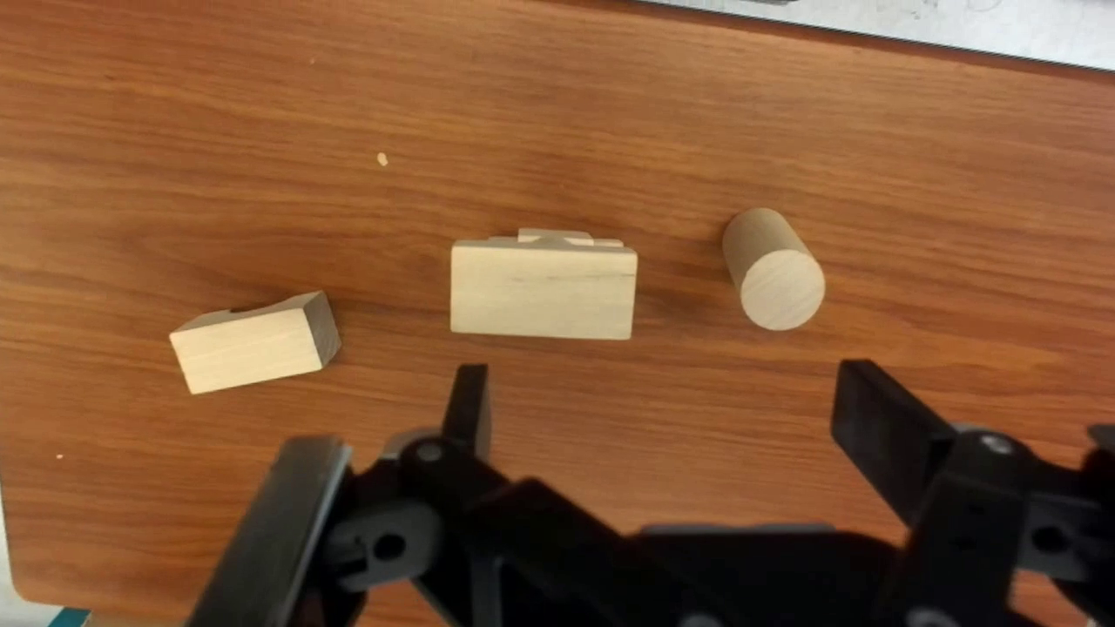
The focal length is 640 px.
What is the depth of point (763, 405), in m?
0.322
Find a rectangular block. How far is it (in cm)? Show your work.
Pixel: (268, 342)
Edge pixels: (249, 311), (263, 381)
Size in pixels = √((263 - 249)² + (381 - 311)²) = 71 px
Actual size ≈ 3.2 cm
Depth = focal length · actual size / size in pixels = 640 · 3.2 / 71 = 28.8 cm
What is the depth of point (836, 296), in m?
0.303
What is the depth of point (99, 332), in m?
0.312
